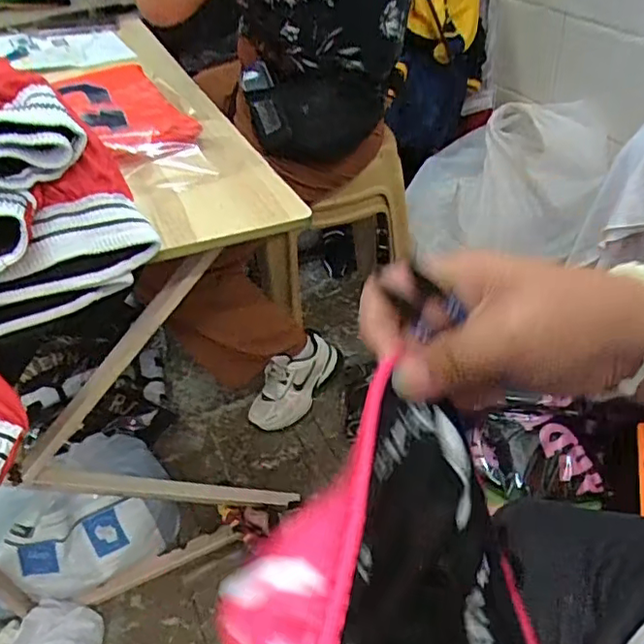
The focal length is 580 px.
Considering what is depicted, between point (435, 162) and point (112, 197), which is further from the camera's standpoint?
point (435, 162)

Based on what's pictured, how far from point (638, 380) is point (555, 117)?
1.13 metres

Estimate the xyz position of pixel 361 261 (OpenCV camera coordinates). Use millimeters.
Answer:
(110, -170, 1636)

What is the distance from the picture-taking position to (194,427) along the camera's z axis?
1273mm

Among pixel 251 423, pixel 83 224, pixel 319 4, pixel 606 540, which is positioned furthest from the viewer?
pixel 251 423

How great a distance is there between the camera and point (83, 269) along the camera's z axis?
0.52 metres

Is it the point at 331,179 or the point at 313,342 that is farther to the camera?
the point at 313,342

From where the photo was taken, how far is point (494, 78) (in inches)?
64.41

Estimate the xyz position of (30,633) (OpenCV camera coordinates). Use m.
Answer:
(-0.460, 0.492, 0.918)

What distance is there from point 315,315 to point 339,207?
1.454 ft

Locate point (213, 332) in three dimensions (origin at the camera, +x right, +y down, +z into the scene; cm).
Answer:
(-20.7, 2.0, 111.6)

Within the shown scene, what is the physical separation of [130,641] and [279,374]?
0.54m

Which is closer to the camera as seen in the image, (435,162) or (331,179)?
(331,179)

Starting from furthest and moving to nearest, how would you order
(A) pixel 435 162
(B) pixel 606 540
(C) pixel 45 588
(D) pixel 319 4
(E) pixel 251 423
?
(A) pixel 435 162 → (E) pixel 251 423 → (C) pixel 45 588 → (D) pixel 319 4 → (B) pixel 606 540

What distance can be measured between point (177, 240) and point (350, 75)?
0.43 m

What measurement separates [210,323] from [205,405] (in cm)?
29.5

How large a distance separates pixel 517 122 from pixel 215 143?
0.91 metres

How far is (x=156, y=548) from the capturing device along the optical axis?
104.1 centimetres

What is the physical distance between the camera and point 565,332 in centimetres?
24.6

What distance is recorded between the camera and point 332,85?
0.86 m

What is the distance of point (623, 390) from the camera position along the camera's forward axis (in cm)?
27.4

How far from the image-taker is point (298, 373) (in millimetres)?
1242

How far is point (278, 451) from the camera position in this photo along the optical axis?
1.22 metres
